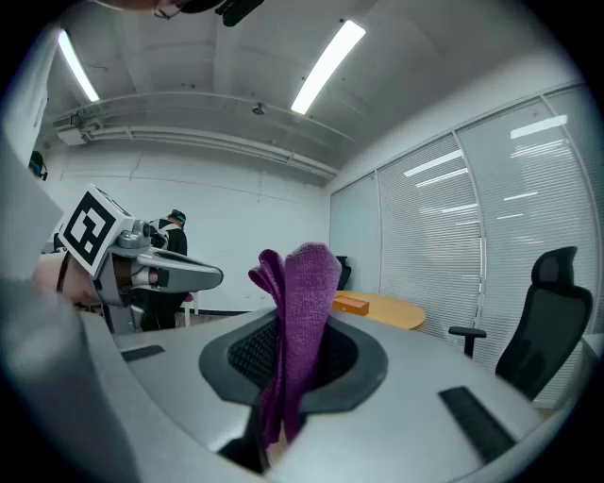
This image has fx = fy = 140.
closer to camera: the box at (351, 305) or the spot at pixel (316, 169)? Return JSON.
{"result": "box at (351, 305)"}
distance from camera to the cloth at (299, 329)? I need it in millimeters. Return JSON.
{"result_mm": 80}
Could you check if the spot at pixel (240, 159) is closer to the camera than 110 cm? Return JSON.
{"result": false}
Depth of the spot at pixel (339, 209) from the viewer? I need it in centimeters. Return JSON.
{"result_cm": 263.3}
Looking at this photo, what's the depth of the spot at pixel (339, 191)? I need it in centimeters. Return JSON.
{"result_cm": 267.0}
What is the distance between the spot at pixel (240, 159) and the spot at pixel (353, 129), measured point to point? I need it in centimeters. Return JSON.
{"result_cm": 231.5}
